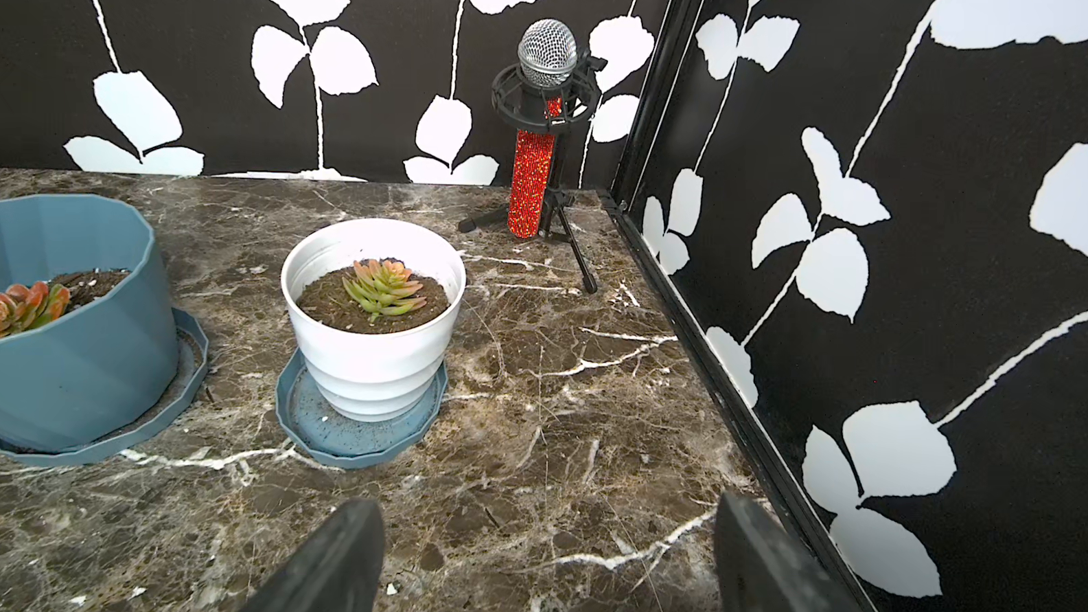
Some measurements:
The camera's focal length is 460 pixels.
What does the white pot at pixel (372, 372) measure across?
~0.123 m

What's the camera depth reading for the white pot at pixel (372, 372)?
~0.323 m

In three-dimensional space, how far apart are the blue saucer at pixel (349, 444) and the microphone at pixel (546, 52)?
~0.341 m

